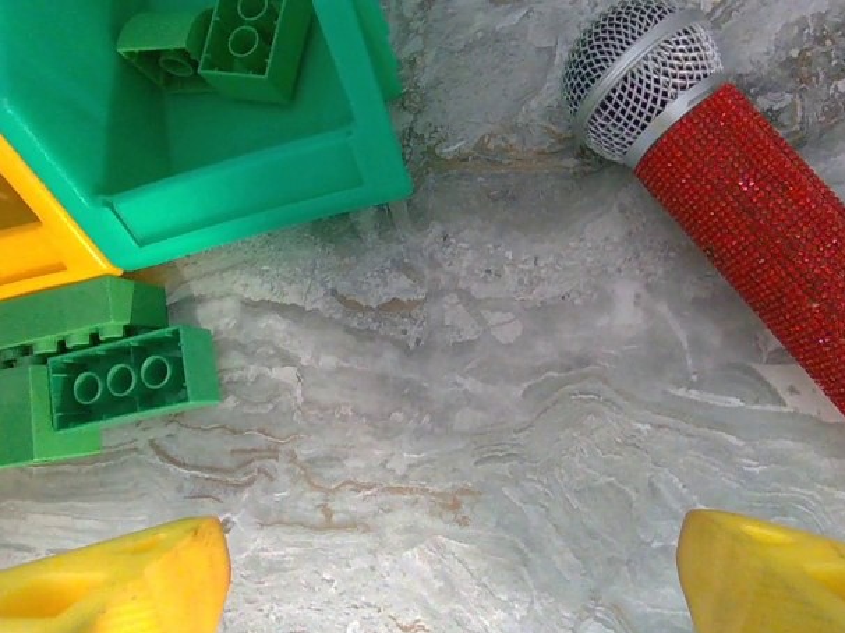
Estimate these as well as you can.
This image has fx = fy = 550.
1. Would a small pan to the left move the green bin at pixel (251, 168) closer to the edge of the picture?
No
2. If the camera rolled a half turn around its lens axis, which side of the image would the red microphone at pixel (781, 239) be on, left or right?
Left
